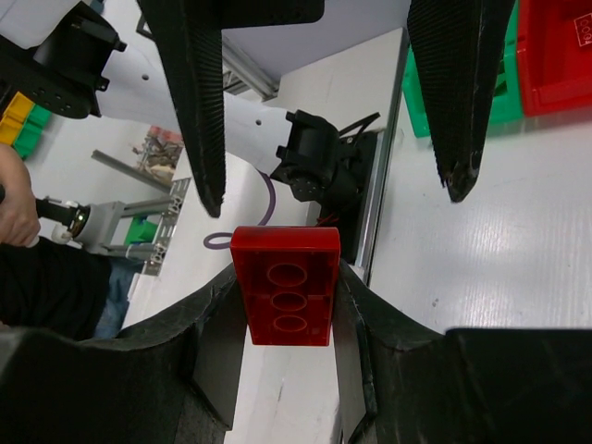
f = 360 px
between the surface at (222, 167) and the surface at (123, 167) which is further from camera the surface at (123, 167)
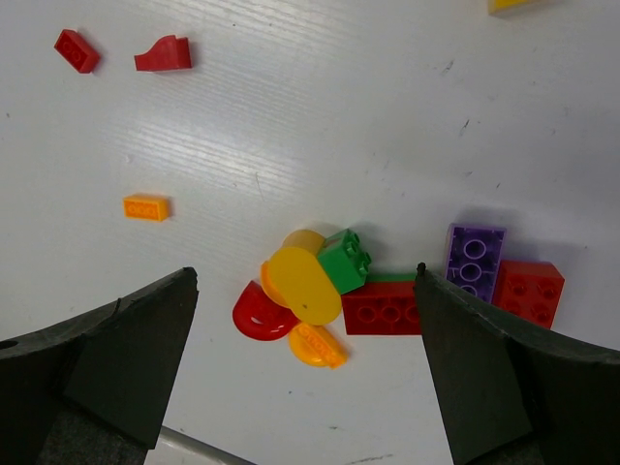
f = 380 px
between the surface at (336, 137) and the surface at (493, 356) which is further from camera the surface at (336, 137)
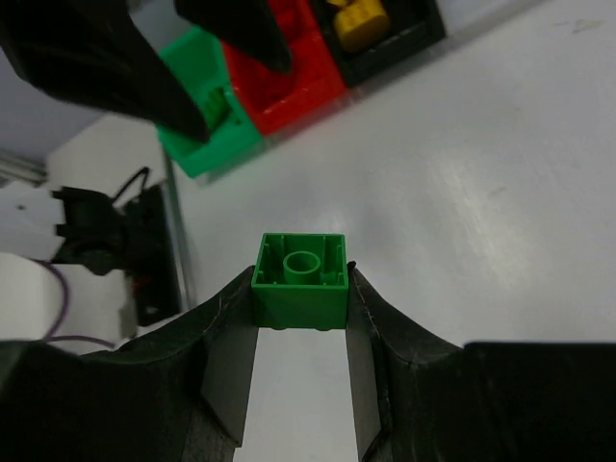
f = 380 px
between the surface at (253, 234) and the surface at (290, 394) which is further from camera the surface at (253, 234)
